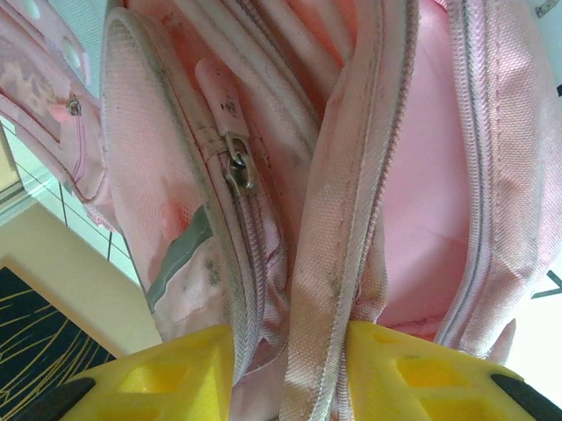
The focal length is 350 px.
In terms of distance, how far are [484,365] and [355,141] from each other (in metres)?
0.052

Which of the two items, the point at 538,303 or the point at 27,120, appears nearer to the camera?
the point at 538,303

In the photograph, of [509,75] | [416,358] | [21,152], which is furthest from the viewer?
[21,152]

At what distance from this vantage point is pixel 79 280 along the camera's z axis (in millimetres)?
689

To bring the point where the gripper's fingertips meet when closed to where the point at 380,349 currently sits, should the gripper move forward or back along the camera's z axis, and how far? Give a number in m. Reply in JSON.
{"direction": "back", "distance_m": 0.020}

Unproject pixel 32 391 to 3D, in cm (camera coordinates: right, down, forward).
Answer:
(-43.4, 31.0, 59.9)

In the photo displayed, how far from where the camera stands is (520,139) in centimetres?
11.0

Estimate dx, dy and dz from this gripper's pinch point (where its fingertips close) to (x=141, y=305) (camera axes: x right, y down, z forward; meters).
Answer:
(-0.292, 0.156, 0.626)

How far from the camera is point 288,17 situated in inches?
4.21

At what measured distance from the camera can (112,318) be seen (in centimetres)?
68.9

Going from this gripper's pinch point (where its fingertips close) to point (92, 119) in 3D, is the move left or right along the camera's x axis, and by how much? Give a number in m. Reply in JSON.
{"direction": "left", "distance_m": 0.127}

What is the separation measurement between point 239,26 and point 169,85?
2.8 centimetres

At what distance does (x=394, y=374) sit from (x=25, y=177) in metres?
0.697

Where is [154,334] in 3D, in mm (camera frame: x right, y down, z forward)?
(-261, 248, 710)

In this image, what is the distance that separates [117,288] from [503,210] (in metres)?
0.738

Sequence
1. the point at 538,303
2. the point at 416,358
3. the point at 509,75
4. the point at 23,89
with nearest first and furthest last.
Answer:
the point at 416,358 → the point at 509,75 → the point at 538,303 → the point at 23,89

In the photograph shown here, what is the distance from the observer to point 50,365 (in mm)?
622

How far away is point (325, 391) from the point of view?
0.279ft

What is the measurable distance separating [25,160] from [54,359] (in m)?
0.363

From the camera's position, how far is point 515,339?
9.37 inches

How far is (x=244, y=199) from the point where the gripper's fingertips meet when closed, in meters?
0.042

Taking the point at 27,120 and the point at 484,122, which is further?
the point at 27,120

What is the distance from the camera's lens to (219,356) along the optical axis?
78 millimetres

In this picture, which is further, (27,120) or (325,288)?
(27,120)

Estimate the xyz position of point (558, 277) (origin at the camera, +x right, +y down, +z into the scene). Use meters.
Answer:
(0.153, 0.035, 0.189)

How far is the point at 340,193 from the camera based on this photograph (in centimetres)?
8.1

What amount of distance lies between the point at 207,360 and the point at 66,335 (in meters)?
0.725
